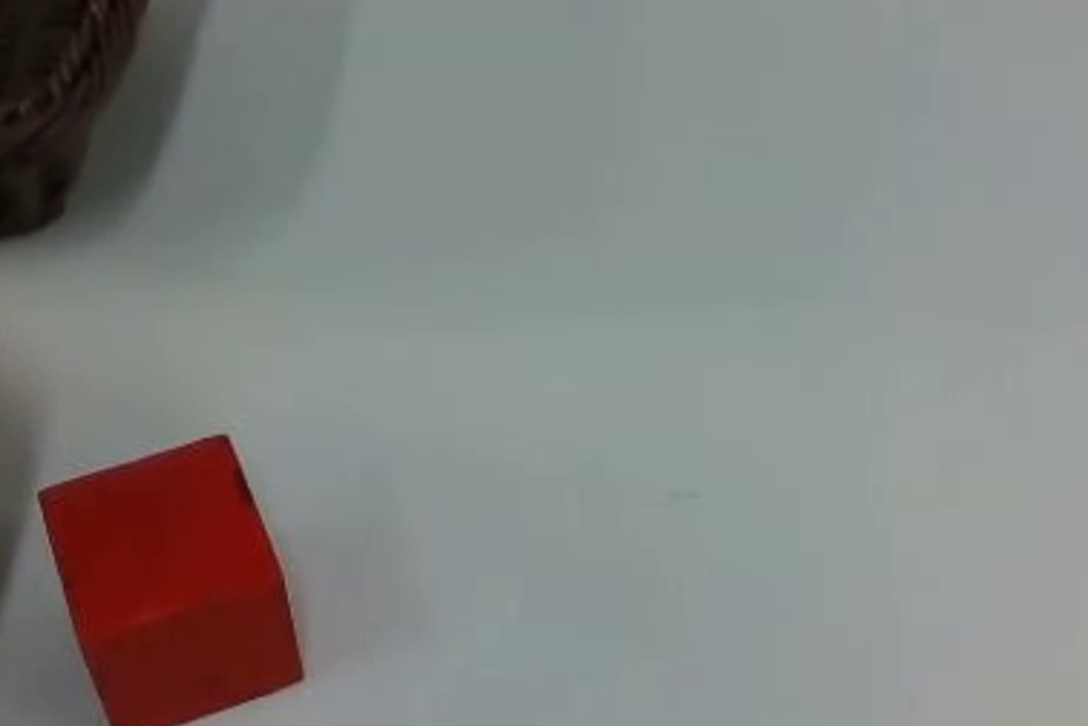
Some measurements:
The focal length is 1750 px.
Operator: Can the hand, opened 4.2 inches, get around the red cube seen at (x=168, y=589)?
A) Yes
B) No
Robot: A
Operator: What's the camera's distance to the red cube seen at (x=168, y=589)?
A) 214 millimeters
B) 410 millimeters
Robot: B
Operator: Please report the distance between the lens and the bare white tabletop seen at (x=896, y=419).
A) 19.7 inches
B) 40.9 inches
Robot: A
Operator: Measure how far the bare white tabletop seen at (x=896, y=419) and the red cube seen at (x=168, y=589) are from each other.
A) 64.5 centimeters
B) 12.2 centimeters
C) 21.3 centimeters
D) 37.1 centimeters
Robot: C
